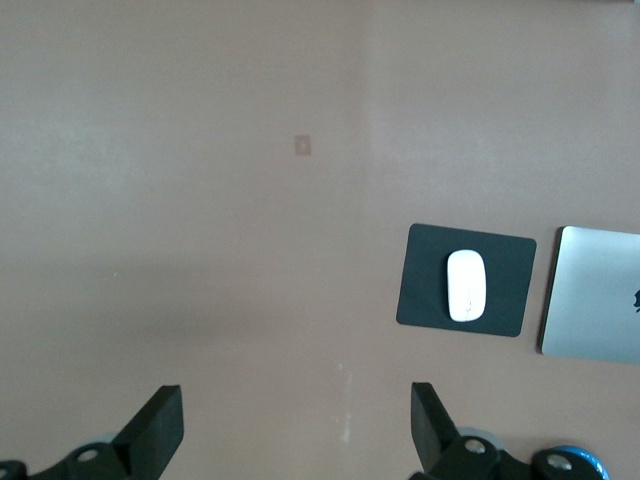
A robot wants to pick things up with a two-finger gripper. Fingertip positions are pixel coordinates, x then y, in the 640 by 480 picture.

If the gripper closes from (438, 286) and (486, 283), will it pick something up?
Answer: Yes

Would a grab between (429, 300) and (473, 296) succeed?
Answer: No

